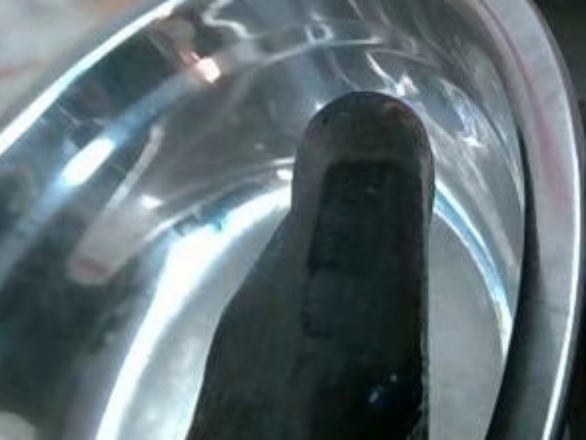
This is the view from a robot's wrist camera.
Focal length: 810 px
Measured from the camera, the spot at (18, 190) is 17.0 centimetres away.
In this photo, of the spot at (14, 285) and the spot at (216, 12), the one closer to the camera is the spot at (216, 12).
When the steel bowl at (134, 281) and the spot at (403, 24) are compared by distance to the camera, the closer is the spot at (403, 24).
